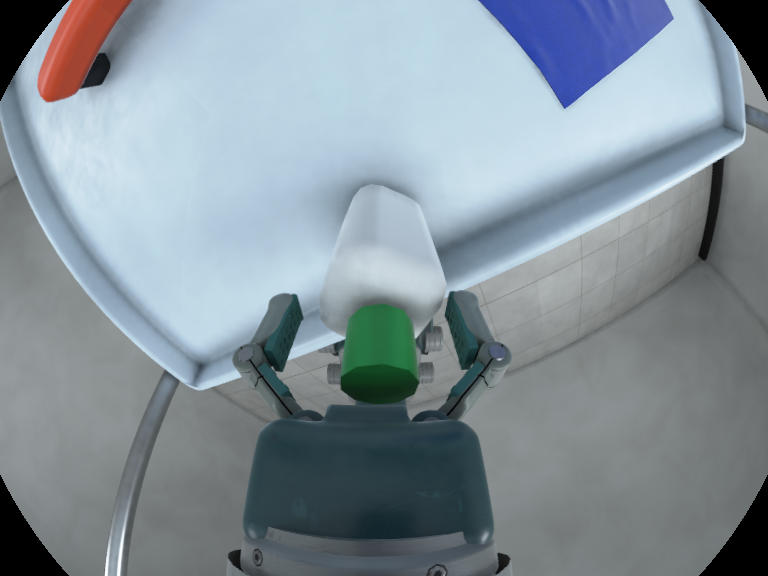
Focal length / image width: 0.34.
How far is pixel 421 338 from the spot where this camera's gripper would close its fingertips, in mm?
750

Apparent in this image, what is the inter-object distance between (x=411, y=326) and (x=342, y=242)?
47mm

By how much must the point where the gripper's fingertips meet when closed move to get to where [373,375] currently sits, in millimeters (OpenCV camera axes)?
(2, 21, -40)

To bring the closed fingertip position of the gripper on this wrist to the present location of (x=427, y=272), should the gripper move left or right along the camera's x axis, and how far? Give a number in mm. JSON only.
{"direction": "right", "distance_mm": 24}

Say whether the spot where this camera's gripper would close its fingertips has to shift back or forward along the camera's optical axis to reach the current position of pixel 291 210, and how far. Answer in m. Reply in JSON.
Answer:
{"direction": "forward", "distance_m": 0.080}

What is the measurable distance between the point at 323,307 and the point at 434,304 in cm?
5.0

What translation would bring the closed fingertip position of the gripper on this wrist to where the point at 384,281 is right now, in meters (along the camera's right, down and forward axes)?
(0.006, -0.010, -0.020)

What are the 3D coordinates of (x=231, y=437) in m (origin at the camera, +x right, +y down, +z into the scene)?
(-1.370, 1.343, 1.755)

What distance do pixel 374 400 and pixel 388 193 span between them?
129 millimetres

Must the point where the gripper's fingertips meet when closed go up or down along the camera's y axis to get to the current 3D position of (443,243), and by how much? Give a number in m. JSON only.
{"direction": "up", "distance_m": 0.047}

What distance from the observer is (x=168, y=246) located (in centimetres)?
21.1

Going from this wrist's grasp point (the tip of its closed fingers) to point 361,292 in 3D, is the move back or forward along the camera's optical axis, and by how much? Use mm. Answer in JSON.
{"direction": "back", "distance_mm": 18}

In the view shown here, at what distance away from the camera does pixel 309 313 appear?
0.27 metres

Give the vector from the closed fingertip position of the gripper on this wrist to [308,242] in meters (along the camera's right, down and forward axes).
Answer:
(-0.061, -0.047, 0.099)

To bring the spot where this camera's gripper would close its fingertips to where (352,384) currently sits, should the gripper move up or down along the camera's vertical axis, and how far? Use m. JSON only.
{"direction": "down", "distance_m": 0.026}

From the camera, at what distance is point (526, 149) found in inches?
6.56

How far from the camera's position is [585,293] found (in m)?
1.24

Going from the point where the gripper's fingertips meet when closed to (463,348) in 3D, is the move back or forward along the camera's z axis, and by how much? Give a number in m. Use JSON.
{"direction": "back", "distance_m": 0.026}

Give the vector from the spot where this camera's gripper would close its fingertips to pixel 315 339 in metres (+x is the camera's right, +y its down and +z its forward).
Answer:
(-0.059, 0.041, 0.114)

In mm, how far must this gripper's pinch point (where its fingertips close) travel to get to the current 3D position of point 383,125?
131
